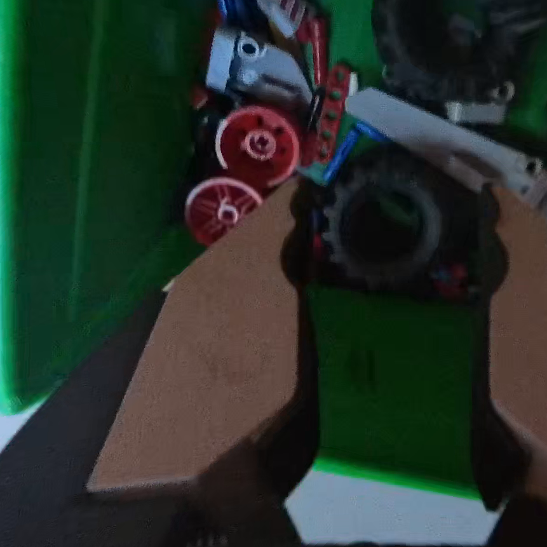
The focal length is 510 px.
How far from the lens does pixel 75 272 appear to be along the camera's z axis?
0.546 ft

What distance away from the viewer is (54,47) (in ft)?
0.402

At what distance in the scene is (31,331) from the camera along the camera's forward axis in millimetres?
157

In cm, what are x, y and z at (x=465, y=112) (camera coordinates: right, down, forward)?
(7.2, -6.0, 17.4)

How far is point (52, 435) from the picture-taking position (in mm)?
80

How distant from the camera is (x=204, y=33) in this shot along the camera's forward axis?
192 mm

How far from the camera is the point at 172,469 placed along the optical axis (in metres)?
0.071

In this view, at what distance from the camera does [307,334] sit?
0.087 meters

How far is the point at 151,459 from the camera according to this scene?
73mm

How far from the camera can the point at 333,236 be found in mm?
196
